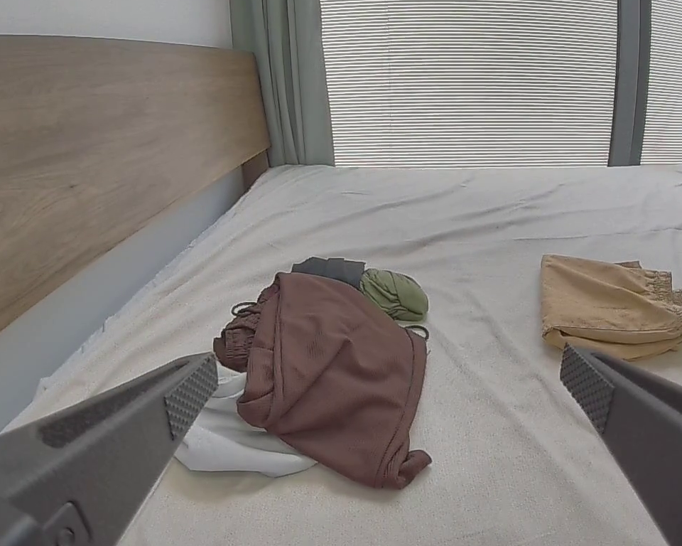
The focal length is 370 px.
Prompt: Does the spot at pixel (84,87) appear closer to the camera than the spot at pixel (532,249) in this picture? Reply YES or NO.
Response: YES

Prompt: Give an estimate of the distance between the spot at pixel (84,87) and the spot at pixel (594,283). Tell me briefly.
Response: Around 96.2 cm, point to point.

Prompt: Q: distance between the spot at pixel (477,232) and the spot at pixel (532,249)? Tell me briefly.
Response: Estimated: 14.2 cm.

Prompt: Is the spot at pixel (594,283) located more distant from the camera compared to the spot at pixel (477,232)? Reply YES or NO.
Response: NO

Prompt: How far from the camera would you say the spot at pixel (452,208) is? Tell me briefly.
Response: Maybe 99.2 cm.

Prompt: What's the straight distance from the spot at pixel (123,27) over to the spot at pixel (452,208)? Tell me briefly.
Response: Estimated: 96.2 cm.

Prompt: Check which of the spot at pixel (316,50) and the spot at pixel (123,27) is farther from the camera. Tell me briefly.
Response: It would be the spot at pixel (316,50).

